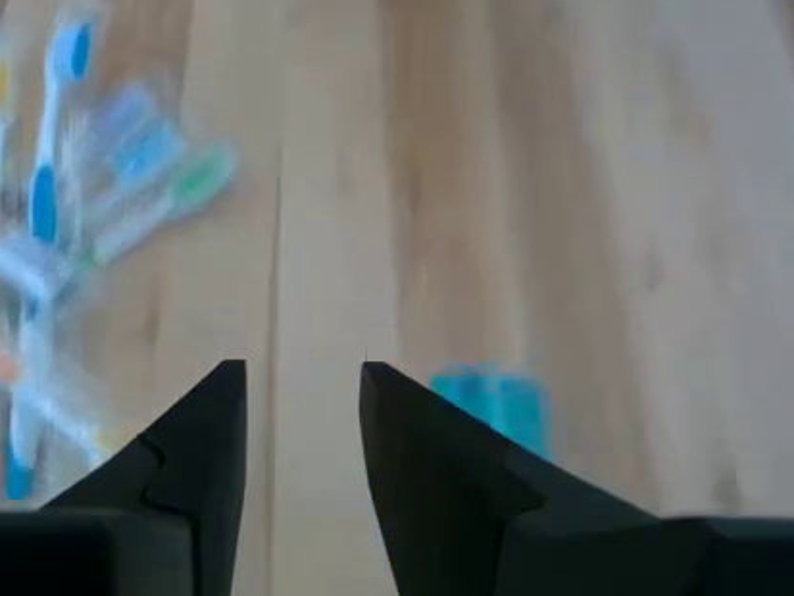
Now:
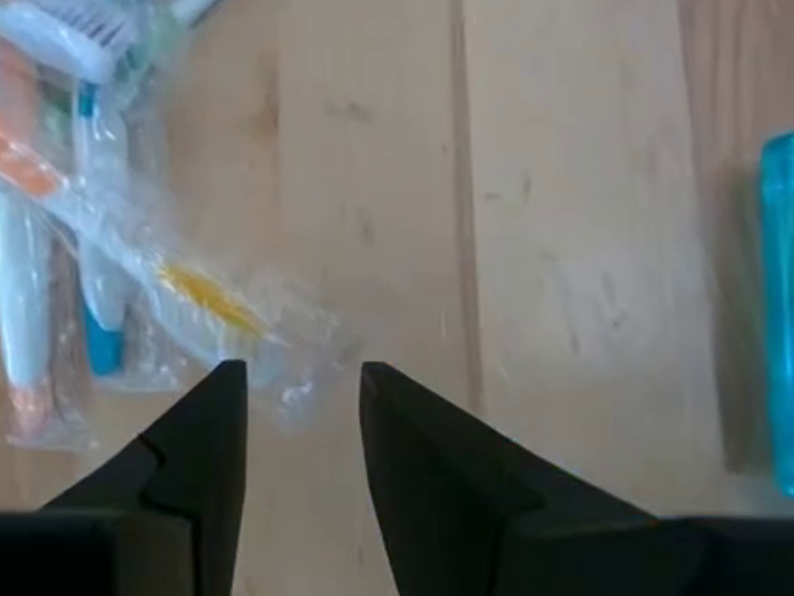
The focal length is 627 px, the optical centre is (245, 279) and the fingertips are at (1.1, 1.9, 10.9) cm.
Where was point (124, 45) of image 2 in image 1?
[63, 281]
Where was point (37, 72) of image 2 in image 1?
out of view
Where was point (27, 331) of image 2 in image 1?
out of view
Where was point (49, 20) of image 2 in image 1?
[16, 259]
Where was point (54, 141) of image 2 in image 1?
[5, 334]
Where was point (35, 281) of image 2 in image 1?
out of view
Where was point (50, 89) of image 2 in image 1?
[6, 299]
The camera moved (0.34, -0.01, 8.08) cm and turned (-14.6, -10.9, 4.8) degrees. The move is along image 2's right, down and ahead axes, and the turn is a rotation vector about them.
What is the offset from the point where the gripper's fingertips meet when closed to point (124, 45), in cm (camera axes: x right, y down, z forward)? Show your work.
Match in image 1: (63, 281)
Lens distortion: small
Corrected for the turn = (63, 281) rotated by (14.6, 10.9, -4.8) degrees = (178, 131)
Disparity in y = 131 − 45 = 86 px
Pixels from centre = 131 − 279 = -148 px
Depth = (focal length × move down − pixels from centre × move ahead) / disparity = (627 × (-0.01) − (-148) × 8.08) / 86 = (-6.27 − (-1195.84)) / 86 = 1189.57 / 86 = 13.8 cm
Right of the camera = (x − centre x) × depth / focal length = (124 − 245) × 13.8 / 627 = -2.7 cm
Down from the camera = (y − centre y) × depth / focal length = (45 − 279) × 13.8 / 627 = -5.2 cm
From the fingertips = (right, down, depth) − fingertips = (-2.7, -5.2, 13.8) − (1.1, 1.9, 10.9) = (-3.8, -7.1, 2.9) cm
If I closed now, would that point be between the fingertips? no
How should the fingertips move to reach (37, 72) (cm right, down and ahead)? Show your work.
Match in image 1: out of view, so can't triangulate
Depth by eye ≈ 15.0 cm
Right of the camera = (x − centre x) × depth / focal length = (37 − 245) × 15.0 / 627 = -5.0 cm
Down from the camera = (y − centre y) × depth / focal length = (72 − 279) × 15.0 / 627 = -5.0 cm
From the fingertips = (right, down, depth) − fingertips = (-5.0, -5.0, 15.0) − (1.1, 1.9, 10.9) = (-6.1, -6.9, 4.1) cm
If I closed now, would that point be between the fingertips? no
